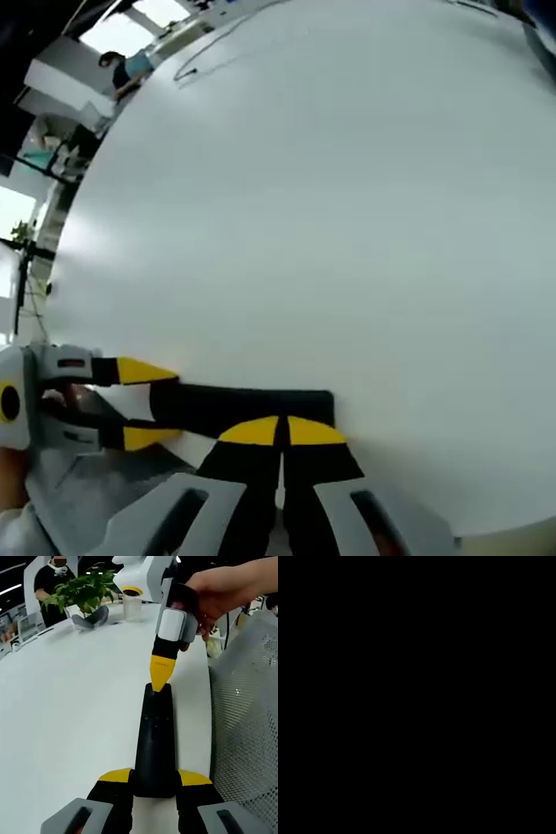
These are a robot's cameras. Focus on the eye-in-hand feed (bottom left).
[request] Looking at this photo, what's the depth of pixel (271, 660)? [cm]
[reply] about 10.8cm
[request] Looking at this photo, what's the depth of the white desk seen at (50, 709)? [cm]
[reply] about 19.7cm
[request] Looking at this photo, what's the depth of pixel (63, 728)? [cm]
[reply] about 16.9cm
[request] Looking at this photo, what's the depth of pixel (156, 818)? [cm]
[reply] about 8.5cm
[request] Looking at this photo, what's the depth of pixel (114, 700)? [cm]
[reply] about 20.1cm
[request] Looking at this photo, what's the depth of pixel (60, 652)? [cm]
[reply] about 36.9cm
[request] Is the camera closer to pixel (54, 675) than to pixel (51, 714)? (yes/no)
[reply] no
